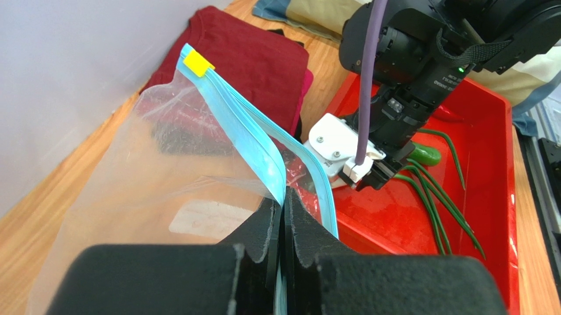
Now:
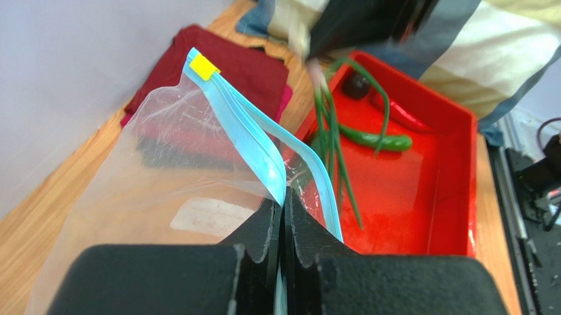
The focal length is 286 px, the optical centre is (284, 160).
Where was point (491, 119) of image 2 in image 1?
[523, 107]
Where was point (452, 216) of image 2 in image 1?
[487, 209]
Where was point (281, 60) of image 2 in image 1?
[301, 44]
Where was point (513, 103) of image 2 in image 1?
[549, 89]
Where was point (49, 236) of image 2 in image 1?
[63, 224]
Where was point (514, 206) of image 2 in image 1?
[550, 200]
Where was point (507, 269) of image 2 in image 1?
[545, 266]
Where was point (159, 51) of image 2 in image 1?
[174, 33]
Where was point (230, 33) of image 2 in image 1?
[247, 16]
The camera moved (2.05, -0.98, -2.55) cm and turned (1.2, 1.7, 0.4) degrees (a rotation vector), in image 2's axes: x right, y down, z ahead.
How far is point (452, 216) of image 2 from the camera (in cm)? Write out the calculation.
In image 1: (487, 209)
Lens distortion: small
Corrected for the turn = (487, 209) rotated by (-1.2, -1.7, -0.4) degrees = (476, 213)
Shift in x = 476 - 452 = 24 px
Pixels from centre = 476 - 284 = 192 px
Depth = (focal length × move right - pixels from centre × move ahead) / shift = (286 × 2.05 - 192 × (-2.55)) / 24 = (586.3 - (-489.6)) / 24 = 1075.9 / 24 = 44.8 cm
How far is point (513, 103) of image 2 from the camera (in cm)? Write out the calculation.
In image 1: (549, 89)
Lens distortion: small
Corrected for the turn = (549, 89) rotated by (-1.2, -1.7, -0.4) degrees = (532, 95)
Shift in x = 532 - 513 = 19 px
Pixels from centre = 532 - 284 = 248 px
Depth = (focal length × move right - pixels from centre × move ahead) / shift = (286 × 2.05 - 248 × (-2.55)) / 19 = (586.3 - (-632.4)) / 19 = 1218.7 / 19 = 64.1 cm
